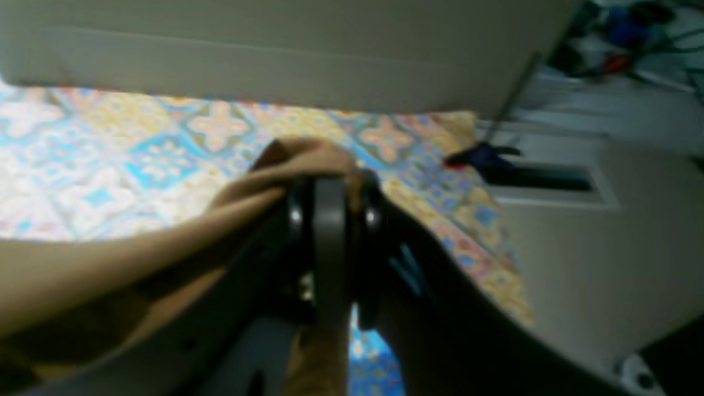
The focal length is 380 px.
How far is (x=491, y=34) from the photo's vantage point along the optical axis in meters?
0.502

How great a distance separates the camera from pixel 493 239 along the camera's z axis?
503 mm

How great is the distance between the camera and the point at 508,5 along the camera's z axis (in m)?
0.471

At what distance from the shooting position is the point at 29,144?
0.465 m

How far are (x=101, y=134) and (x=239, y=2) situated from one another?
0.249 m

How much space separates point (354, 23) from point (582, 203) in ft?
1.357

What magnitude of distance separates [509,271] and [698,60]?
2.637 ft

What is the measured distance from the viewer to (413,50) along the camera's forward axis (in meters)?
0.513

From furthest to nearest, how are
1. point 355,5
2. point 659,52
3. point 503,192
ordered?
point 659,52
point 503,192
point 355,5

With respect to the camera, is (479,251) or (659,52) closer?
(479,251)

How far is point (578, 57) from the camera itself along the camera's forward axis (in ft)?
2.537

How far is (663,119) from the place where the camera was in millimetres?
724

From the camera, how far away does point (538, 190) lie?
0.565 meters

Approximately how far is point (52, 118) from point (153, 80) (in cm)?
13.7

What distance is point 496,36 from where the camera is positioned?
504mm

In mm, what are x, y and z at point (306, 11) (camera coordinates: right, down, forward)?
(-55, -222, 459)

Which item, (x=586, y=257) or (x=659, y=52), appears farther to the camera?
(x=659, y=52)

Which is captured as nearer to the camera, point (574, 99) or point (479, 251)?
point (479, 251)

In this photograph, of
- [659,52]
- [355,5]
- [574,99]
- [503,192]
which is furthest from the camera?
[659,52]

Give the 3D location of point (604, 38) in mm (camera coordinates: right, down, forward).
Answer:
(548, -346, 848)

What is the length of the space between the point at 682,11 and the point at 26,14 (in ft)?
4.486

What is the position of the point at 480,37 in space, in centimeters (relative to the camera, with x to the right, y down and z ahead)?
(16.6, -20.8, 50.4)

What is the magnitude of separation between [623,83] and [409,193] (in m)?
0.565
